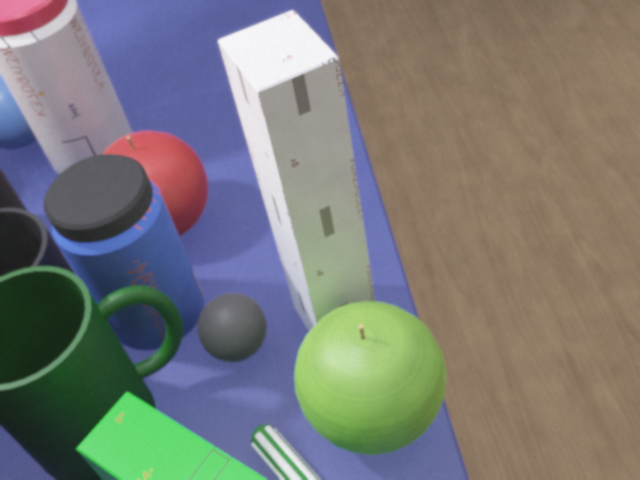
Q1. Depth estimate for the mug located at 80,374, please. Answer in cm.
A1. around 37.3 cm

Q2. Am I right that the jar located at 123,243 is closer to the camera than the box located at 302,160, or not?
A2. no

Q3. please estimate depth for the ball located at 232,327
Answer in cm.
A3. around 44.4 cm

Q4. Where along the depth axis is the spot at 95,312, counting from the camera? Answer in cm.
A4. around 38.4 cm

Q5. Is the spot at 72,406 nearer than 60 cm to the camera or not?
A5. yes

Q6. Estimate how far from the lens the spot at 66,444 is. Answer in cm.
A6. around 39.7 cm

